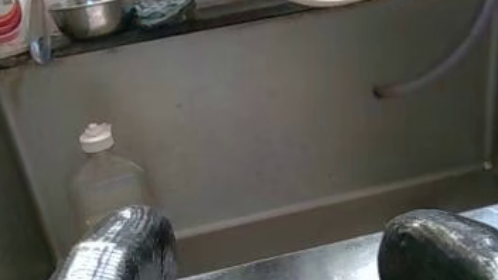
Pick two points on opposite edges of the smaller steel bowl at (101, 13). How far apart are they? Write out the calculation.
Actual size ≈ 7.3 cm
Edge pixels: (55, 23), (131, 8)
Size in pixels = √((131 - 55)² + (23 - 8)²) = 77 px
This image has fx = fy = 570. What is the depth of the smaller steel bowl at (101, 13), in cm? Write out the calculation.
Distance = focal length × actual size / size in pixels = 570 × 7.3 / 77 = 54.0 cm
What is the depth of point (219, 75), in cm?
57.6
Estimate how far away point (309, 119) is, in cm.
61.4
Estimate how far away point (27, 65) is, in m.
0.531
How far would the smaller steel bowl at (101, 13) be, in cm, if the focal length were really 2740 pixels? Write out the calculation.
Distance = focal length × actual size / size in pixels = 2740 × 7.3 / 77 = 259.8 cm
